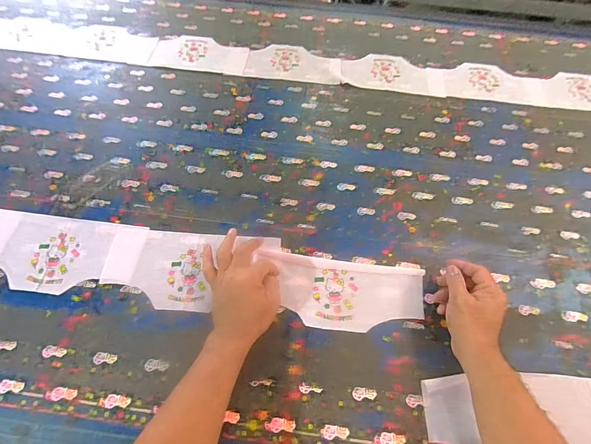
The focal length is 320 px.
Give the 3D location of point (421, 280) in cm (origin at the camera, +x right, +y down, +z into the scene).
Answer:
(21.2, 9.9, 53.3)

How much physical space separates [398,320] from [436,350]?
0.067 m

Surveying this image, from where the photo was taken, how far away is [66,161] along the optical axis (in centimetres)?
64.4

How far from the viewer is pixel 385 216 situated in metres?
0.595

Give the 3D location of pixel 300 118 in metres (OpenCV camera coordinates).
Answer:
(0.011, -0.234, 0.714)

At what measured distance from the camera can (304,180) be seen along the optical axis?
2.059ft

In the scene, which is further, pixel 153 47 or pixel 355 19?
pixel 355 19

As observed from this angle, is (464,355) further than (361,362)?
No

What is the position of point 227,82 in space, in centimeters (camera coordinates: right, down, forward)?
(-16.6, -33.9, 76.8)

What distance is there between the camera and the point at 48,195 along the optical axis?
60.1cm

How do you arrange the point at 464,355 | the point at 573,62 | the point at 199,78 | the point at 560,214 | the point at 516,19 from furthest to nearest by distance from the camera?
1. the point at 516,19
2. the point at 573,62
3. the point at 199,78
4. the point at 560,214
5. the point at 464,355

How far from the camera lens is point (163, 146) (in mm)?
667

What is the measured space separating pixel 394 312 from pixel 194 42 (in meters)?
0.832

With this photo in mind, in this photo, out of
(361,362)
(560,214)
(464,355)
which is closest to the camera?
(464,355)

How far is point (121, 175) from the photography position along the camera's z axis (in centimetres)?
62.7

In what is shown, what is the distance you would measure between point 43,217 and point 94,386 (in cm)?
32.2

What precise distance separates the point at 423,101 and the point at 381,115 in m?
0.122

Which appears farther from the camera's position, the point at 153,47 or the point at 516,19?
the point at 516,19

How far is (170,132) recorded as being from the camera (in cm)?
68.8

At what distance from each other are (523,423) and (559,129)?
68.9cm

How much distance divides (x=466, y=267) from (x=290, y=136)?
42.4 cm

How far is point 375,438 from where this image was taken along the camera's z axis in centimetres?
42.7

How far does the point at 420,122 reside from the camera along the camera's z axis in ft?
2.366
